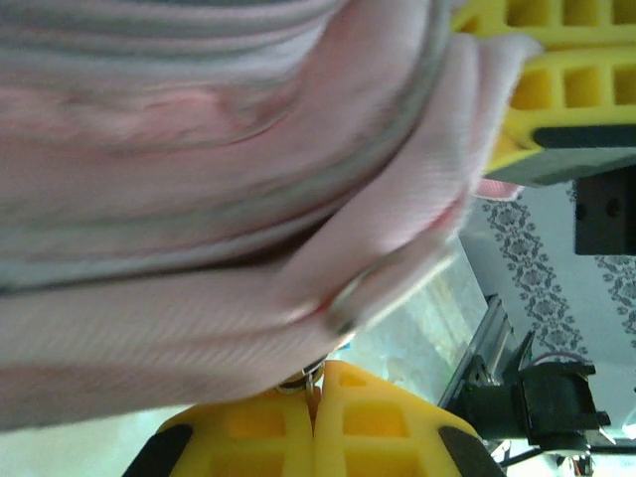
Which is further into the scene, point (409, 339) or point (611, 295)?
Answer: point (611, 295)
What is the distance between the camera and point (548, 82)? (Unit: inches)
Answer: roughly 3.9 in
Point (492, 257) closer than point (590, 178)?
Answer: no
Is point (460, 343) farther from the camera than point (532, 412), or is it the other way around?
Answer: point (460, 343)
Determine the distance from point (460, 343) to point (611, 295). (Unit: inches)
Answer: roughly 12.0 in
